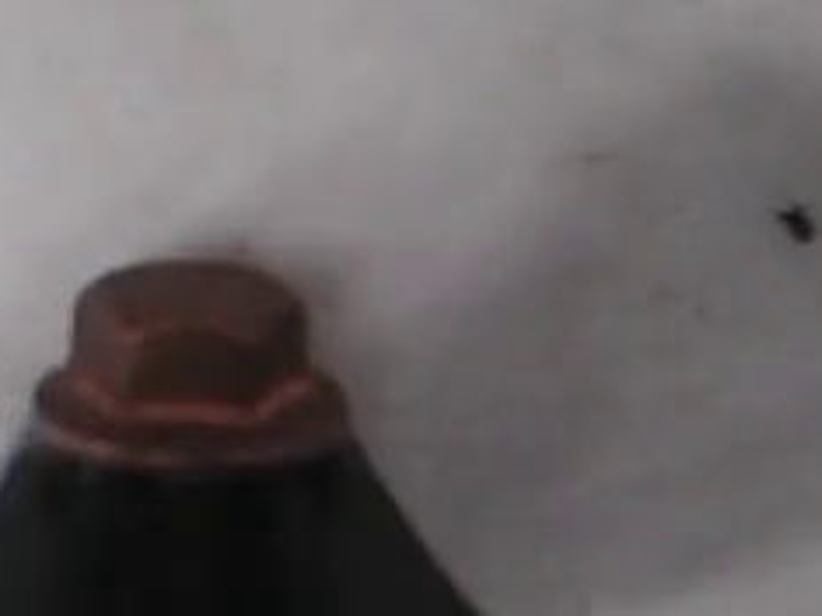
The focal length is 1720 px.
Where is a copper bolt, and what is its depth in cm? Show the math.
Pixel: (190, 362)
Opposite edges: (61, 365), (320, 365)
Apparent span = 320 - 61 = 259 px
True span ≈ 1.8 cm
Depth = focal length · true span / apparent span = 1720 · 1.8 / 259 = 12.0 cm
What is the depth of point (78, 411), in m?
0.11
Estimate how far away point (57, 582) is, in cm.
9.2
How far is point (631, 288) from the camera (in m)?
0.13
